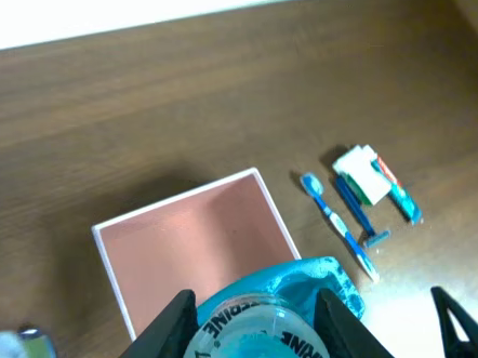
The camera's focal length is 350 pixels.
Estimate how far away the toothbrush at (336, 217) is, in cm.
52.9
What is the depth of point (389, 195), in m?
0.581
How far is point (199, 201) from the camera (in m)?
0.455
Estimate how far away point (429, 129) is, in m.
0.660
